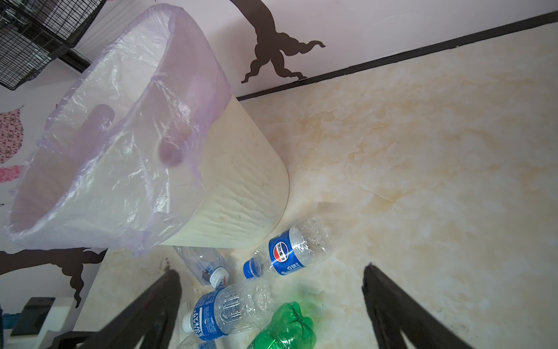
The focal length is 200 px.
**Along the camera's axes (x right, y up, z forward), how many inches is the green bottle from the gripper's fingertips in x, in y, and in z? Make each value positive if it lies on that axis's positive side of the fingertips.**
(1.0, -6.1, 6.3)

